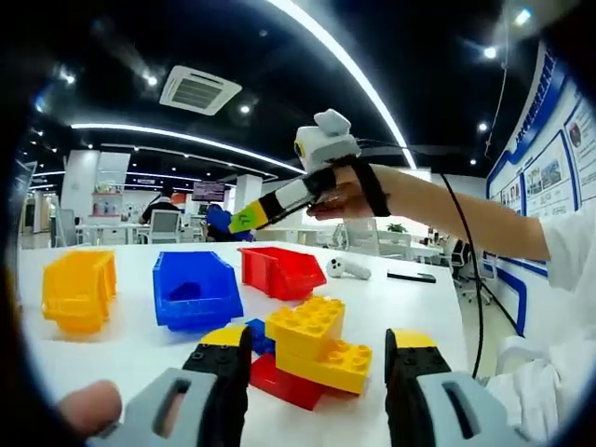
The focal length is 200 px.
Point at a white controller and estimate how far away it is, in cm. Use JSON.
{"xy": [338, 265], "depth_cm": 55.5}
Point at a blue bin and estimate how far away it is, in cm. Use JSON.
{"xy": [196, 289], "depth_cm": 30.7}
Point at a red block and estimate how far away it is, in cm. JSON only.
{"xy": [294, 390], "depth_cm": 12.1}
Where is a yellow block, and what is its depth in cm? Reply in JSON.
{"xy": [342, 370], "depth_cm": 10.0}
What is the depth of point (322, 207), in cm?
27.2
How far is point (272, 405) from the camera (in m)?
0.115
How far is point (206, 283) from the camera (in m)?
0.324
